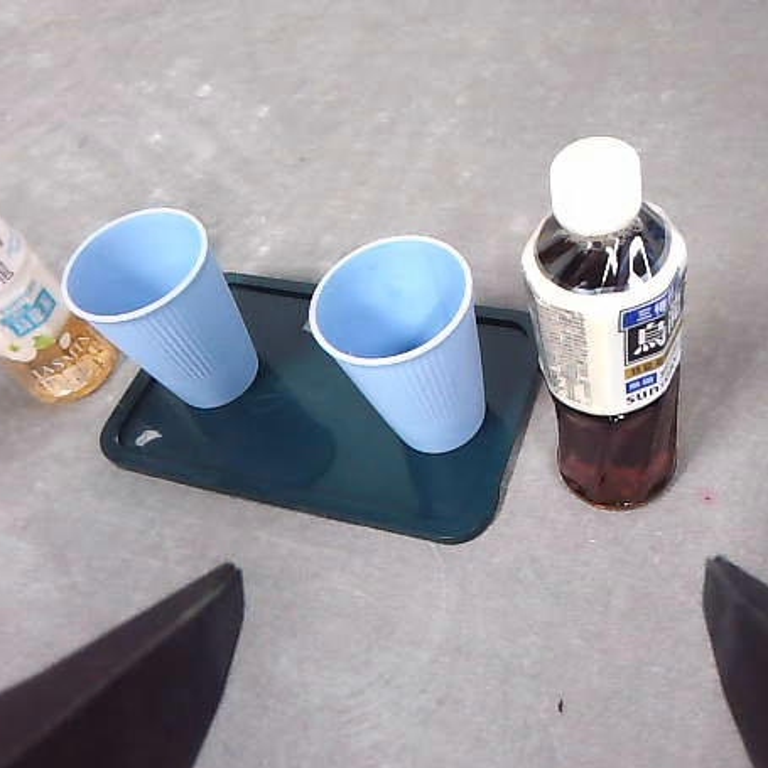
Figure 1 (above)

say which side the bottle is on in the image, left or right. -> Right.
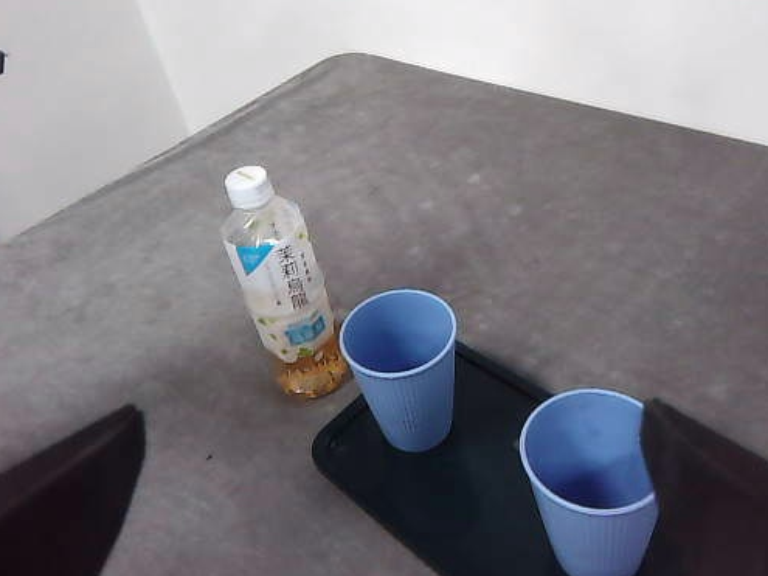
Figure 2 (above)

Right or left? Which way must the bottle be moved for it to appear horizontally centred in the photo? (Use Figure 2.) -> Right.
